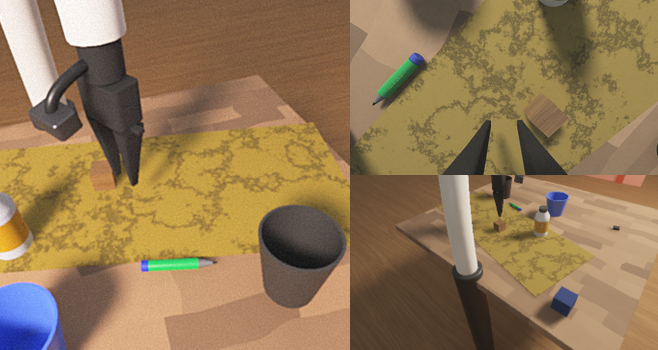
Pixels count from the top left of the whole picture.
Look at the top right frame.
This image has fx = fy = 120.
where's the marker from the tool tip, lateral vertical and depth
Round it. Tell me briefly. Looks like 5 inches left, 2 inches up and 1 inch forward.
